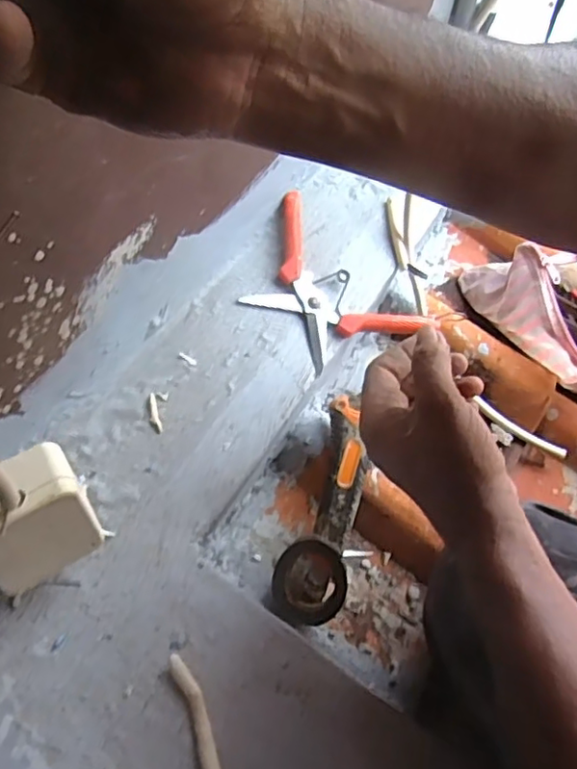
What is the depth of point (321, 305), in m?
0.52
